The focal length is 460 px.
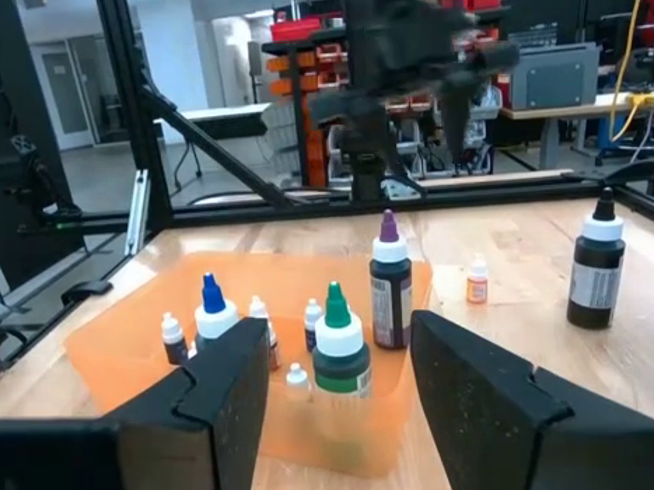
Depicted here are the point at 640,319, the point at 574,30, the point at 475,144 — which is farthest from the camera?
the point at 574,30

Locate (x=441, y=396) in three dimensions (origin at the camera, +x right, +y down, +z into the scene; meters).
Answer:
(0.022, 0.029, 0.089)

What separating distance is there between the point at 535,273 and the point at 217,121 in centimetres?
249.2

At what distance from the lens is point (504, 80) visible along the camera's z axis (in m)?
1.955

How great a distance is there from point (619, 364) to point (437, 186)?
0.474 m

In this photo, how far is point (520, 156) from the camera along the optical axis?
2.413 metres

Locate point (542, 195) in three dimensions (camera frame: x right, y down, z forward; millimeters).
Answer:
(342, -79, 747)

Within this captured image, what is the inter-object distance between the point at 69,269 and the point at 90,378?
2.766 meters

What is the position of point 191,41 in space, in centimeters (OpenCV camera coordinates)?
(-115.9, -173.5, 379.8)

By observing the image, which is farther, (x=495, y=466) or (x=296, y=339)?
(x=296, y=339)

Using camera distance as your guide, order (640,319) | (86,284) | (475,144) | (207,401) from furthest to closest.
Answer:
(475,144) > (86,284) > (640,319) > (207,401)

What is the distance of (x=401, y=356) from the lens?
0.386 m

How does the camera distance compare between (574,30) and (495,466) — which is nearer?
(495,466)

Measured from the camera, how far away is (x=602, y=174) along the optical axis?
77.5cm

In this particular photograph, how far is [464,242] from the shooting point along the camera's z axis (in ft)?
2.002

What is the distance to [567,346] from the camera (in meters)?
0.386

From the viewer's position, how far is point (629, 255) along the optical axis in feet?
1.750

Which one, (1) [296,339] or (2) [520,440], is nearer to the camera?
(2) [520,440]

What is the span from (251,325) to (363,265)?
31.4 centimetres

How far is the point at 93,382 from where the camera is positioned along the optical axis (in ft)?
1.033

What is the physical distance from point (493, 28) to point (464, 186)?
4.537ft

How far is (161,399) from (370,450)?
0.231 meters

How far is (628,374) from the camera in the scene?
0.349 m
